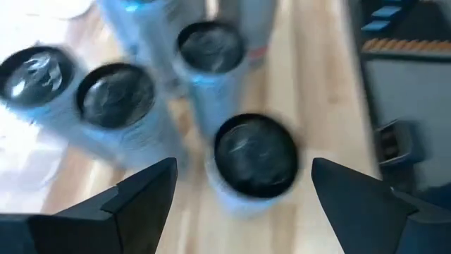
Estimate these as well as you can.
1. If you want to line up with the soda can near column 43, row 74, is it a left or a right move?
left
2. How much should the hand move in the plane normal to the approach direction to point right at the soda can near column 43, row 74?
left by 0.138 metres, up by 0.037 metres
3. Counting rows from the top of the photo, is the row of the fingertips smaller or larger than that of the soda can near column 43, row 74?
larger
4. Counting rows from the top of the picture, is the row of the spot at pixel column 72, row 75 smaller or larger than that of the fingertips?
smaller
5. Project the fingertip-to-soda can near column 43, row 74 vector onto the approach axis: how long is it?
0.063 metres
